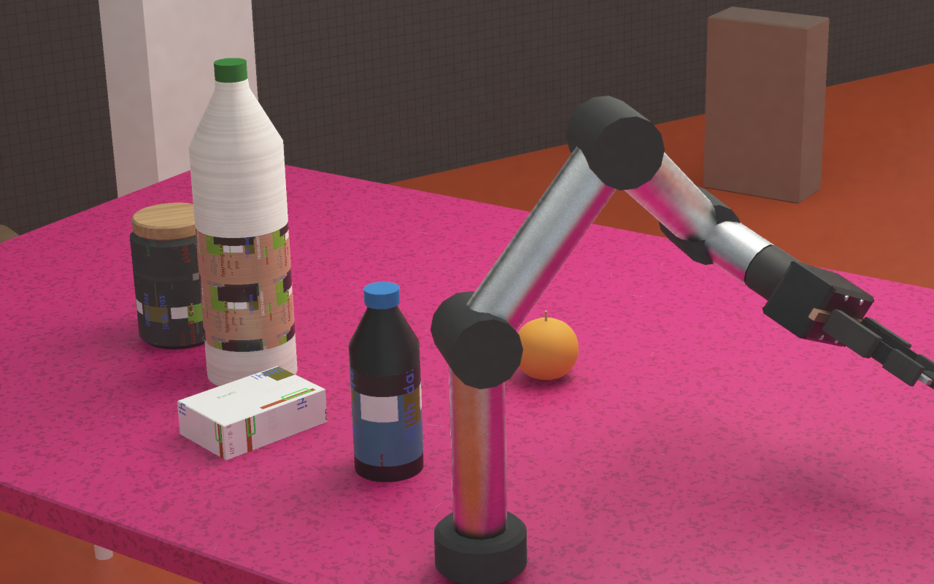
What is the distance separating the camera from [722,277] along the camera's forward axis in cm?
195.8

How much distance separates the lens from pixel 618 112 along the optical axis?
1269 millimetres

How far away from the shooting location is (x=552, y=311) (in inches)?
73.92

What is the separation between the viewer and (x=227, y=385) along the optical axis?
5.368ft

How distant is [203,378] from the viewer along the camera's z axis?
1.736 m

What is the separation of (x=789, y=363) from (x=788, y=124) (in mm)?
2747

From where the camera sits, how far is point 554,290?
1.933 meters

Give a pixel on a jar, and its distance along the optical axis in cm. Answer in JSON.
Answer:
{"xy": [167, 276], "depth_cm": 176.9}

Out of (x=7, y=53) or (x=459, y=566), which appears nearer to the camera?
(x=459, y=566)

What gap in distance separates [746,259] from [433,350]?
393 mm

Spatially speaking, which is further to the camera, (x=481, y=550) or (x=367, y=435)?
(x=367, y=435)

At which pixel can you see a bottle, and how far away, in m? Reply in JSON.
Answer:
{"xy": [385, 390], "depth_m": 1.491}

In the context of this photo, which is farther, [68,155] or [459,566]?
[68,155]

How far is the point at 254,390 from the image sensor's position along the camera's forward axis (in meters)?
1.624

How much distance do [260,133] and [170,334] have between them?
0.880ft

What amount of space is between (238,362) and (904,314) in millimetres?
690

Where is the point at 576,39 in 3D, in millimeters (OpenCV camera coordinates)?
(302, -693, 4894)

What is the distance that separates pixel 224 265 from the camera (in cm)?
166.3

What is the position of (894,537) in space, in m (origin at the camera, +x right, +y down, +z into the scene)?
(0.340, 0.195, 1.415)
